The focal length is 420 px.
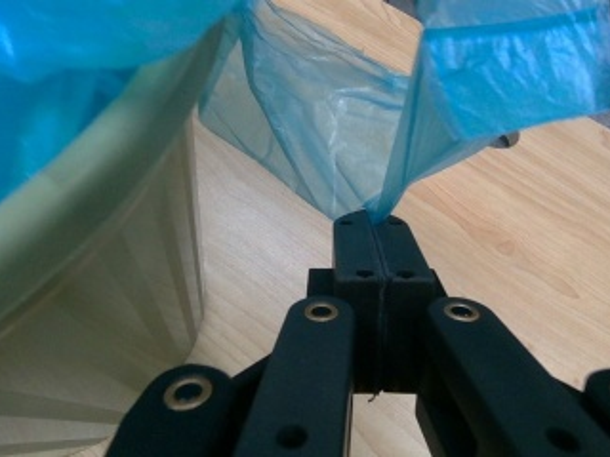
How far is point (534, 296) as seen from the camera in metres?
0.278

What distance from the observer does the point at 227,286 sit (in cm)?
26.4

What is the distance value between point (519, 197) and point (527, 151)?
0.179ft

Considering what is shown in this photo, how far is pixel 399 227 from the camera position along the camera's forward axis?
4.58 inches

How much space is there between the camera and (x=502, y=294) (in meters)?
0.277

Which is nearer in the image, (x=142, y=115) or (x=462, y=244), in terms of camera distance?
(x=142, y=115)

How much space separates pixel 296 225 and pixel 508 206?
0.167 meters

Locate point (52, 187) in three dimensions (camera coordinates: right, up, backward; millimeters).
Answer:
(-38, 6, -65)

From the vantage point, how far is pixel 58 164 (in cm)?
6.6

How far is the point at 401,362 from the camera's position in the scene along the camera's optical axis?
0.082 m

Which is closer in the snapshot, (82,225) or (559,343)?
(82,225)

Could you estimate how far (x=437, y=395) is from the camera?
71mm

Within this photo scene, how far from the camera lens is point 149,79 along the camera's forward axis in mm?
71

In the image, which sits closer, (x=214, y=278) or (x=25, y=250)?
(x=25, y=250)

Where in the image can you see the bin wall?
(65, 286)

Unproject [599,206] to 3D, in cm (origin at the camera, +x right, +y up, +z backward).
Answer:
(24.0, 1.8, -32.4)

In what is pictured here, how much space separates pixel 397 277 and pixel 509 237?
25.8 centimetres

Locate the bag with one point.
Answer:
(504,77)

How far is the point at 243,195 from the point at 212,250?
4.8 centimetres
